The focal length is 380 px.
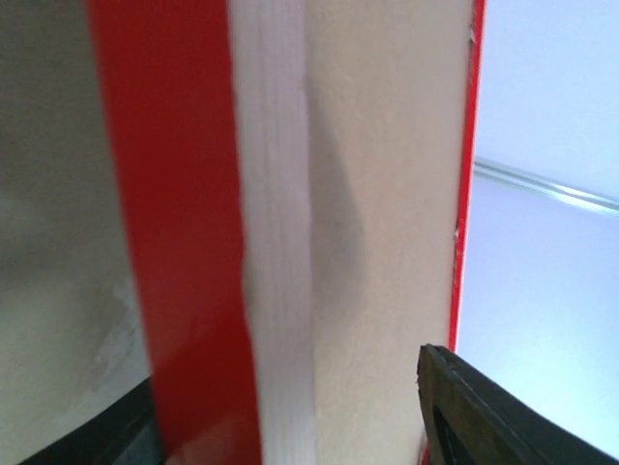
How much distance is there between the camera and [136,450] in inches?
2.38

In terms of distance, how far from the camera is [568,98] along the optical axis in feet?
1.885

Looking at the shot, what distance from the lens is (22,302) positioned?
0.314ft

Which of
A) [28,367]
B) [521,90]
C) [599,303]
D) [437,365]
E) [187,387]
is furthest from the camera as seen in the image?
[599,303]

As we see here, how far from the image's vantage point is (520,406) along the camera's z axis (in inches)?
2.43

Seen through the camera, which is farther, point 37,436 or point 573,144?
point 573,144

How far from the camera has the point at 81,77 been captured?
9.1 centimetres

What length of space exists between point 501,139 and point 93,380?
0.791 metres

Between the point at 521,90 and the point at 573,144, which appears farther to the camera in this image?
the point at 573,144

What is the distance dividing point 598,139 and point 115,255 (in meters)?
0.768

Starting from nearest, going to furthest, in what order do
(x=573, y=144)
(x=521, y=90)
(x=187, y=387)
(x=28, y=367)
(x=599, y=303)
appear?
1. (x=187, y=387)
2. (x=28, y=367)
3. (x=521, y=90)
4. (x=573, y=144)
5. (x=599, y=303)

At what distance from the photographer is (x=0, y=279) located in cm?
8.9

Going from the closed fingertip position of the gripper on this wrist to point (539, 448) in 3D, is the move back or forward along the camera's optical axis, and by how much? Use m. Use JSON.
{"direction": "back", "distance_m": 0.044}

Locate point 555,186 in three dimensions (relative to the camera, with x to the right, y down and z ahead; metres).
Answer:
(0.525, -0.101, 0.802)

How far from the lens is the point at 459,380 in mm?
72

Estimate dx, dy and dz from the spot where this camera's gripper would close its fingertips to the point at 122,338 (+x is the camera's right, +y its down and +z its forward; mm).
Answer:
(-73, 6, 47)

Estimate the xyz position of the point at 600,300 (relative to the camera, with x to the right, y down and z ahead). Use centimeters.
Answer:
(58.7, 13.6, 75.8)

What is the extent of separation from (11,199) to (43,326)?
0.039 m

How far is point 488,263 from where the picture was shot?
79.7 cm

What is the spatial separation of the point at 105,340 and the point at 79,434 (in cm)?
8.6

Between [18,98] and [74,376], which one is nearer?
[18,98]

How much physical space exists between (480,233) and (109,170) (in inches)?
32.40

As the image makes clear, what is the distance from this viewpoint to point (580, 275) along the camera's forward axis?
77.3 centimetres

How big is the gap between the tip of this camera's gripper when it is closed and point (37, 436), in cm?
9.3

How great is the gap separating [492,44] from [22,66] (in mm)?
611

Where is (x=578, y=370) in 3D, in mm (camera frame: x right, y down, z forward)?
(527, 269, 735)

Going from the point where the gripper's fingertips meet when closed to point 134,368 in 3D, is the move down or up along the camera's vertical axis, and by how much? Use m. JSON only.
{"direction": "down", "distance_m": 0.023}
